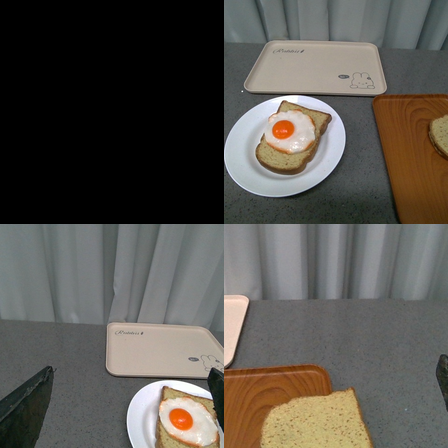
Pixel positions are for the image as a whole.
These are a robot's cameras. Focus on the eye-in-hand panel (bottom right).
Where does the orange tray seen at (252, 399) sit, left or right, with respect to the gripper? Answer in a sentence.
=> For the orange tray seen at (252, 399), it's left.
To aim straight at the orange tray seen at (252, 399), how far up or down in the gripper's frame should the gripper travel (centimetres)? No need to be exact. Answer in a sentence.
=> That's 28 centimeters down, gripper frame.
From this vantage point, how far off is the orange tray seen at (252, 399) (centimetres)? No need to be exact. Answer in a sentence.
=> It's roughly 43 centimeters from the lens.
